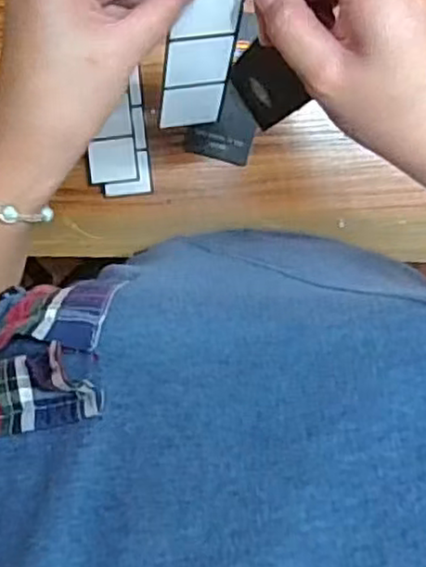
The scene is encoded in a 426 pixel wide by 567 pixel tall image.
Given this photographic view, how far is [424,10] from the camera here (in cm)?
25.1

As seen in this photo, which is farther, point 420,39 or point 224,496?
point 420,39

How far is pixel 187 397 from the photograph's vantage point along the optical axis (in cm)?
20.3

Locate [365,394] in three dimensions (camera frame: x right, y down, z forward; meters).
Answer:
(0.043, 0.031, 0.210)

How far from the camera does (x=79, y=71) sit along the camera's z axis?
26.9cm

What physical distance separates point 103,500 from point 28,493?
1.9 cm

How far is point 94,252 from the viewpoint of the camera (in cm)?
50.5

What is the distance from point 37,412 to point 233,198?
34.8 cm

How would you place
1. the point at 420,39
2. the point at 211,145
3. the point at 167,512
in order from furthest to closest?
the point at 211,145 → the point at 420,39 → the point at 167,512

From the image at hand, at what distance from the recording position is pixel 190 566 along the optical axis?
0.562 feet

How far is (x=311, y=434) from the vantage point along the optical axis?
7.89 inches

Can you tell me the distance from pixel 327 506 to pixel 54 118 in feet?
0.587

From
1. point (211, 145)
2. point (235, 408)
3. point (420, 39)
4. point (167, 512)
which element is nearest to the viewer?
point (167, 512)

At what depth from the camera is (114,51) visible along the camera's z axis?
0.274 meters

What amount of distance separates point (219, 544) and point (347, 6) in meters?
0.189

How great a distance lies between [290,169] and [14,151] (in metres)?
0.272

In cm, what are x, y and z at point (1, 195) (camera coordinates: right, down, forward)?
(-9.1, -3.8, 27.8)

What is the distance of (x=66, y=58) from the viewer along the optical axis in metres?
0.265

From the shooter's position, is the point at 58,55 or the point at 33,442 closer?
the point at 33,442

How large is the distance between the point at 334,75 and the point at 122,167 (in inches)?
10.04

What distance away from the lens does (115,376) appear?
200 millimetres

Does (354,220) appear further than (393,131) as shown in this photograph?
Yes

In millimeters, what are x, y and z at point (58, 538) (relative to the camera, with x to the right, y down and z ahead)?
(-37, 59, 164)
